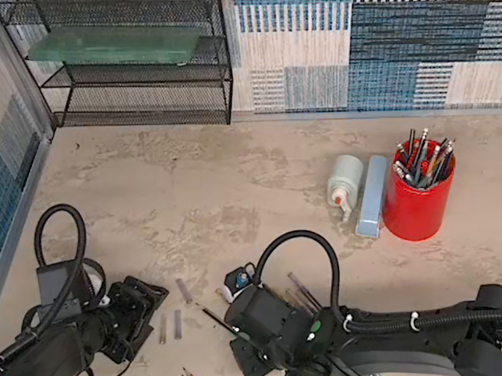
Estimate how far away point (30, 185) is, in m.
1.19
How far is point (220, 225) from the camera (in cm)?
106.4
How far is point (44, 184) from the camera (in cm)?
113.7
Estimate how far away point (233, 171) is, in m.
1.15
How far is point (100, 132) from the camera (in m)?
1.21
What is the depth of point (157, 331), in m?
0.94
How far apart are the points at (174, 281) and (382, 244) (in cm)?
36.1
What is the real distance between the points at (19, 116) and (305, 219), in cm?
61.3
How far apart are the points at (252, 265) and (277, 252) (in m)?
0.04
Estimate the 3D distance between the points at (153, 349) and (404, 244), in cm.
45.0
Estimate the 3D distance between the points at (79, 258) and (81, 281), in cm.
7.2
